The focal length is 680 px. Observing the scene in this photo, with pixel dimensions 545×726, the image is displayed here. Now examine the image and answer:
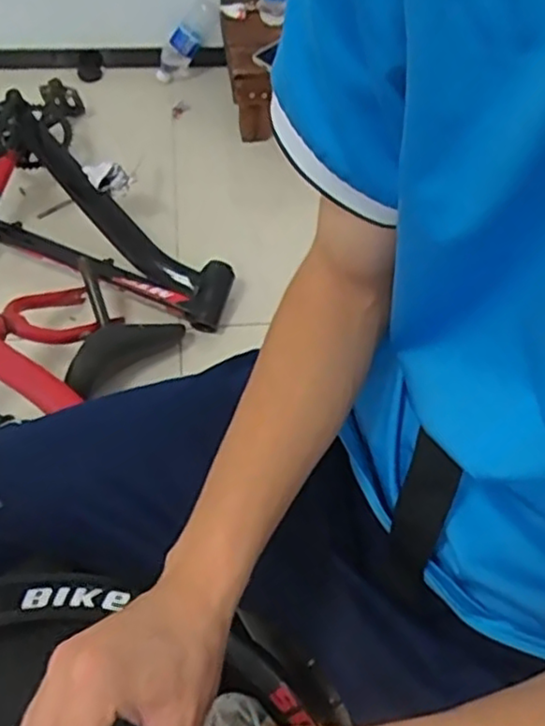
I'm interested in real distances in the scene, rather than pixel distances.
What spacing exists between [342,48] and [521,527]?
0.999ft

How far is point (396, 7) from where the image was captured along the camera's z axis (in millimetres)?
254

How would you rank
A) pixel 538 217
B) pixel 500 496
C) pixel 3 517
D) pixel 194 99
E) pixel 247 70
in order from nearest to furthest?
pixel 538 217, pixel 500 496, pixel 3 517, pixel 247 70, pixel 194 99

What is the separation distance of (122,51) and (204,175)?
1.408ft

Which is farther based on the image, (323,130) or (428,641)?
(428,641)

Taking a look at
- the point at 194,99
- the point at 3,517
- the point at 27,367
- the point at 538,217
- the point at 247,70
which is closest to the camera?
the point at 538,217

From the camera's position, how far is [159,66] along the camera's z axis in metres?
1.61

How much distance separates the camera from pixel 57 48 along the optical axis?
5.167 ft

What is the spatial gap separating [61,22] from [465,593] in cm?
151.7

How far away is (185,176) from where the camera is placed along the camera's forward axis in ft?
4.76

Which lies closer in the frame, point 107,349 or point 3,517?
point 3,517

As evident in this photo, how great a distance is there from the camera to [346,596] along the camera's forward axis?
19.22 inches

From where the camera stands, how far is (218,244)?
4.445 ft

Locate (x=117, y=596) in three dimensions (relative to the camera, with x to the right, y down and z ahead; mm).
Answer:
(-116, 174, 520)

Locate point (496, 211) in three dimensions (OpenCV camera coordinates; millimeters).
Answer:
(96, -65, 282)

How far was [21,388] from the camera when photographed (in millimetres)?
1015

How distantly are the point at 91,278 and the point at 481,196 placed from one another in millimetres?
949

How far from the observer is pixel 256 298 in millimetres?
1279

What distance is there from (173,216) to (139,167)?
144 millimetres

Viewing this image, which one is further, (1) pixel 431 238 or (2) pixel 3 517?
(2) pixel 3 517

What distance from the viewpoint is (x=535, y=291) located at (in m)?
0.30

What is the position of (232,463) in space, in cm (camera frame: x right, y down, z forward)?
(-2.4, 6.0, 41.3)

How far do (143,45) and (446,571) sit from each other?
5.128ft
